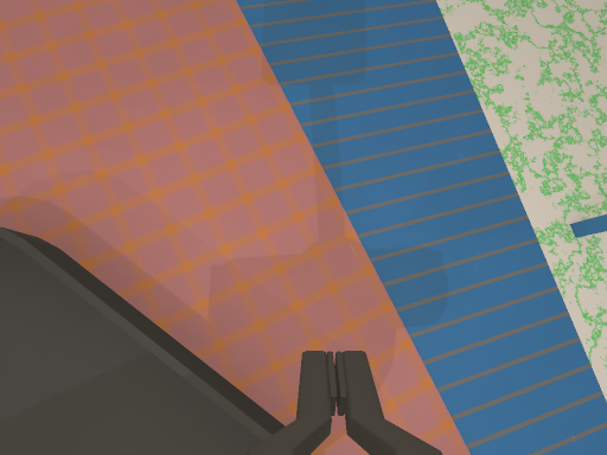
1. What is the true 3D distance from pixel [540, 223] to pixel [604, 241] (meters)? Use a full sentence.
The distance of pixel [540, 223] from pixel [604, 241] is about 0.26 meters.
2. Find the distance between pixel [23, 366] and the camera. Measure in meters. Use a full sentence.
The camera sees pixel [23, 366] at a depth of 0.16 meters.
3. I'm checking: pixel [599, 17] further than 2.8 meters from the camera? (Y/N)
N
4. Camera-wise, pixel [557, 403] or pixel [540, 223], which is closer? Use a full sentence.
In the depth comparison of pixel [557, 403] and pixel [540, 223], the closer one is pixel [557, 403].
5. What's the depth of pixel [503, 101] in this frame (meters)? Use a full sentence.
The photo places pixel [503, 101] at a depth of 1.30 meters.
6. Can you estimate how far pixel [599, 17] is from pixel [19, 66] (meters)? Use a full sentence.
The Euclidean distance from pixel [19, 66] to pixel [599, 17] measures 2.14 meters.
